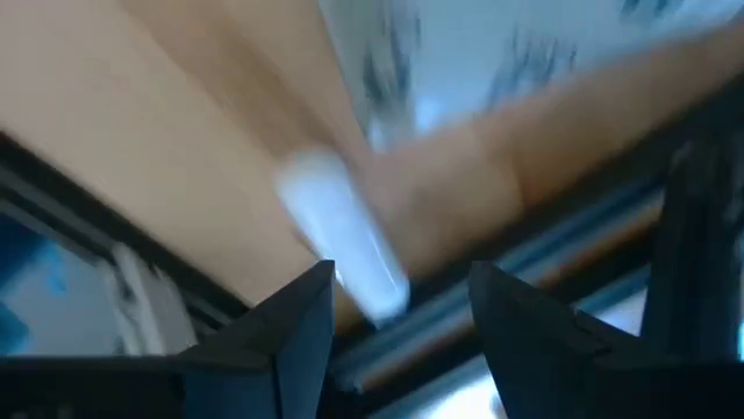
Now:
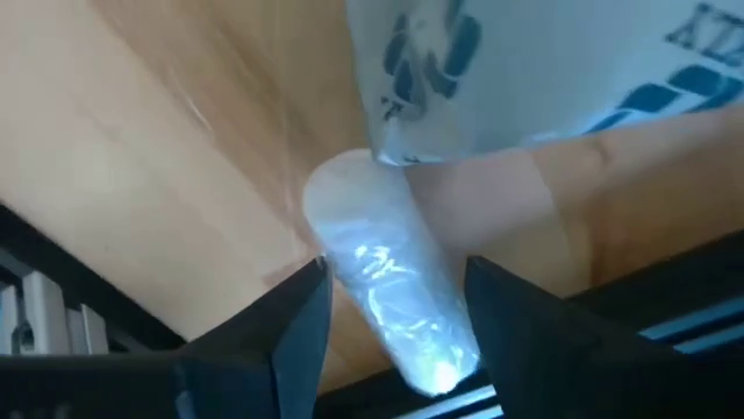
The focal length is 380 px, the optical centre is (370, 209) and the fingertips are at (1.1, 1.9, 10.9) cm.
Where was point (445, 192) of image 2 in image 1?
[407, 152]
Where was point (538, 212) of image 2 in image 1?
[472, 158]
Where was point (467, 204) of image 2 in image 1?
[425, 159]
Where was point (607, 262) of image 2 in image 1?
[530, 186]
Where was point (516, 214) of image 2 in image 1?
[459, 161]
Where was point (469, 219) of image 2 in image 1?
[426, 167]
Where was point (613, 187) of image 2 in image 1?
[522, 136]
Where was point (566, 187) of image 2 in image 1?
[489, 139]
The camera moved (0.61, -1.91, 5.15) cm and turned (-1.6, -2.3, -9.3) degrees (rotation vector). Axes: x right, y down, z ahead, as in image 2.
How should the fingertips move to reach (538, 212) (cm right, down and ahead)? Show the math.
Match in image 1: (472, 158)
Lens distortion: small
Without the rotation = (472, 158) rotated by (1.6, 2.3, 9.3) degrees = (497, 165)
Parallax in y = 165 - 212 = -47 px
Pixels from centre = 165 - 209 = -44 px
Depth = (focal length * move down - pixels from centre * move ahead) / parallax = (380 * (-1.91) - (-44) * 5.15) / (-47) = (-725.8 - (-226.6)) / (-47) = -499.2 / (-47) = 10.6 cm
Right of the camera = (x - centre x) * depth / focal length = (538 - 370) * 10.6 / 380 = 4.7 cm
Down from the camera = (y - centre y) * depth / focal length = (212 - 209) * 10.6 / 380 = 0.1 cm
Offset = (right, down, depth) - fingertips = (4.7, 0.1, 10.6) - (1.1, 1.9, 10.9) = (3.6, -1.8, -0.3) cm
Would the fingertips close on that exact spot? maybe
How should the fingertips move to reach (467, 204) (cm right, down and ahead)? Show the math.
Match in image 1: (425, 159)
Lens distortion: small
Without the rotation = (425, 159) rotated by (1.6, 2.3, 9.3) degrees = (449, 159)
Parallax in y = 159 - 204 = -45 px
Pixels from centre = 159 - 209 = -50 px
Depth = (focal length * move down - pixels from centre * move ahead) / parallax = (380 * (-1.91) - (-50) * 5.15) / (-45) = (-725.8 - (-257.5)) / (-45) = -468.3 / (-45) = 10.4 cm
Right of the camera = (x - centre x) * depth / focal length = (467 - 370) * 10.4 / 380 = 2.7 cm
Down from the camera = (y - centre y) * depth / focal length = (204 - 209) * 10.4 / 380 = -0.1 cm
Offset = (right, down, depth) - fingertips = (2.7, -0.1, 10.4) - (1.1, 1.9, 10.9) = (1.6, -2.0, -0.5) cm
Would the fingertips close on that exact spot? no
